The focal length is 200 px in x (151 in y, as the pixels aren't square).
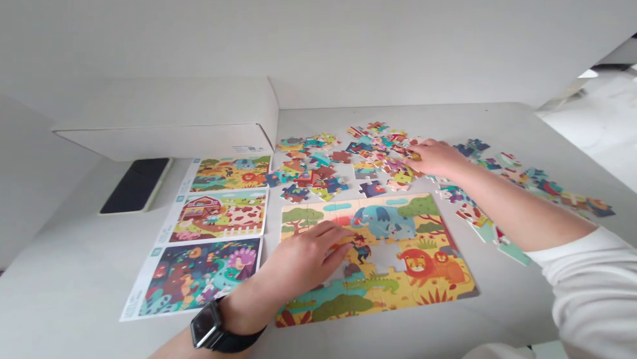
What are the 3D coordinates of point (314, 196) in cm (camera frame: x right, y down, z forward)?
(-0.6, 4.7, 43.9)

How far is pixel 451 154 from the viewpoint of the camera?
356 mm

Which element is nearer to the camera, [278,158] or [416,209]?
[416,209]

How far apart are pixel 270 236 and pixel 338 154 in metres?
0.275

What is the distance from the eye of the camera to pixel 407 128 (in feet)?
1.770

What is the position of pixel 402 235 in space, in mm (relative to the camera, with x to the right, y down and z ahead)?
(160, 141, 375)

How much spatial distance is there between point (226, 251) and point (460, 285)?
1.319 feet

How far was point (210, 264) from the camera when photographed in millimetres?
385

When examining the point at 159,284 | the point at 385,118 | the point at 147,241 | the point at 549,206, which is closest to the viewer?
the point at 549,206

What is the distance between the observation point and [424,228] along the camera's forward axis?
0.377m

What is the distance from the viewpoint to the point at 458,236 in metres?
0.364

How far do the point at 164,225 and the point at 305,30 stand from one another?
3.269ft

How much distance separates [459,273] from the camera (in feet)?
1.082

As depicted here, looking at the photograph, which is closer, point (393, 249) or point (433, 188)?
point (393, 249)

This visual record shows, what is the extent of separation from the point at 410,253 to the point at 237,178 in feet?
1.335

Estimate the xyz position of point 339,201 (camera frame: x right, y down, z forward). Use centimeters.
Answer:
(4.5, 6.0, 42.7)

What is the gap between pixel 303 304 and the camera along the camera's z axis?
33.6cm

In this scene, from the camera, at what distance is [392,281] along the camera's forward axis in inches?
13.16

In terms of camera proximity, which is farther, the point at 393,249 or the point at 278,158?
the point at 278,158

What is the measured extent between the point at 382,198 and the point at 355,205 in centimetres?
6.0

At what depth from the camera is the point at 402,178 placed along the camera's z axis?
443mm

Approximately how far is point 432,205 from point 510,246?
0.541 ft

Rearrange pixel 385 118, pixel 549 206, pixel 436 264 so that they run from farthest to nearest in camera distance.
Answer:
1. pixel 385 118
2. pixel 436 264
3. pixel 549 206
